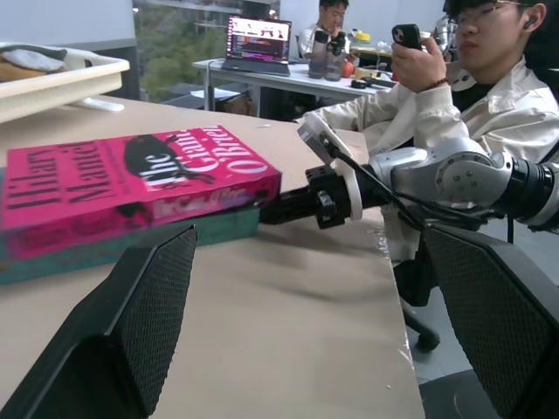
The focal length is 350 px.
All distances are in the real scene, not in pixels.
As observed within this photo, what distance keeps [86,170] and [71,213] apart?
0.076m

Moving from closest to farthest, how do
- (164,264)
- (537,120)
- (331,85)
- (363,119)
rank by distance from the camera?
1. (164,264)
2. (537,120)
3. (363,119)
4. (331,85)

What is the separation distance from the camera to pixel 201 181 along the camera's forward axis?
0.331 metres

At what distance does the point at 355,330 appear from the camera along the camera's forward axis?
0.900 ft

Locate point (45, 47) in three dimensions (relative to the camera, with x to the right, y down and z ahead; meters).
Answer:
(-0.407, -0.284, 0.592)

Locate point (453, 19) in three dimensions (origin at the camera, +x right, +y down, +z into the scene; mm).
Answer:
(416, -456, 811)

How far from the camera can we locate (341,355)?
0.252 meters

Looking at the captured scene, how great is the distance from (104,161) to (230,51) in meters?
1.355

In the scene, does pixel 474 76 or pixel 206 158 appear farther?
pixel 474 76

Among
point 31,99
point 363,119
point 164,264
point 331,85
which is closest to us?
point 164,264

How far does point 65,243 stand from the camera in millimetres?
271

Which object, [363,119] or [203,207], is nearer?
[203,207]

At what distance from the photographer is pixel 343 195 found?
0.348 m

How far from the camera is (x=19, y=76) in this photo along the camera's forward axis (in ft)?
1.705

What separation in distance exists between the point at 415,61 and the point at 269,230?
54.9cm

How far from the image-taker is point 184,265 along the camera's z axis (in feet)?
0.313

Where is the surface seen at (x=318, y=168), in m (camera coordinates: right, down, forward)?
(0.042, -0.046, 0.374)

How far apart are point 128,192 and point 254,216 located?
0.124m

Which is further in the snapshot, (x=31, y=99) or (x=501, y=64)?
(x=501, y=64)

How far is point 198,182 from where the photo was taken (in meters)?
0.329

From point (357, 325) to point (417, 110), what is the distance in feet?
1.896

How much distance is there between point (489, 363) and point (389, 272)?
274 mm

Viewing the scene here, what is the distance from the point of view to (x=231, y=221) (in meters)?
0.348
